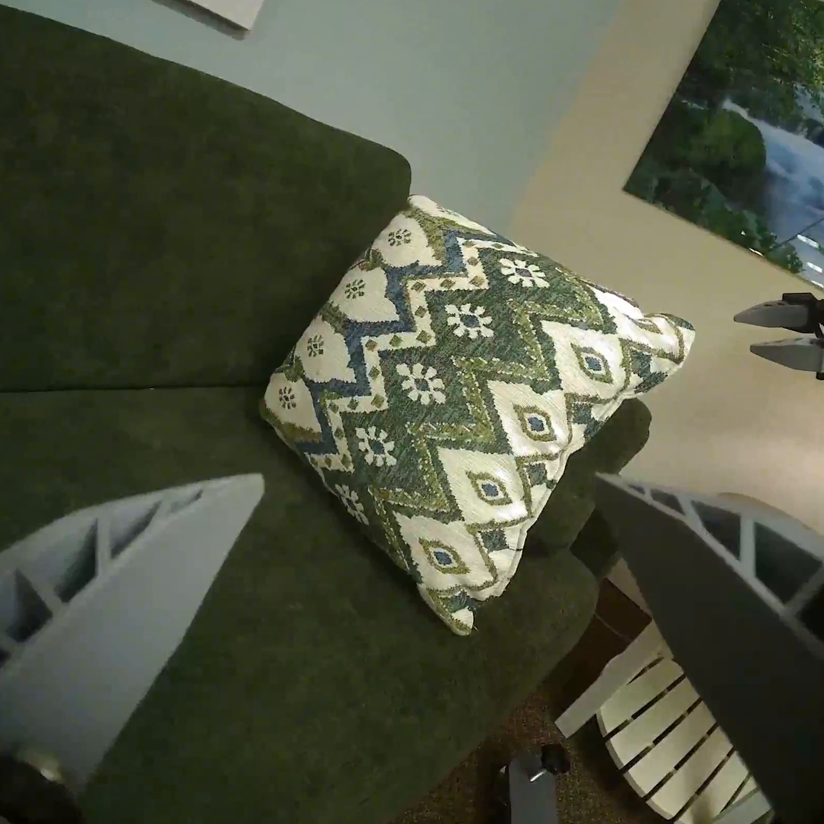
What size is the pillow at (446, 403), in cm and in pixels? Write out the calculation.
Actual size ~ 36.7 cm
Edge pixels: (356, 519), (557, 263)
Size in the image = sqrt((557 - 356)**2 + (519 - 263)**2) = 325 px
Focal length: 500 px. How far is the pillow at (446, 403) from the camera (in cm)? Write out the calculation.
Depth = focal length * actual size / size in the image = 500 * 36.7 / 325 = 56.5 cm
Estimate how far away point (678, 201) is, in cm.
156.7
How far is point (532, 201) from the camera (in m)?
1.876
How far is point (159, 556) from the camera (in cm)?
7.5
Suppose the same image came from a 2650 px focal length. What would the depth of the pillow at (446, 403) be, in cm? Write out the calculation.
Depth = focal length * actual size / size in the image = 2650 * 36.7 / 325 = 299.2 cm
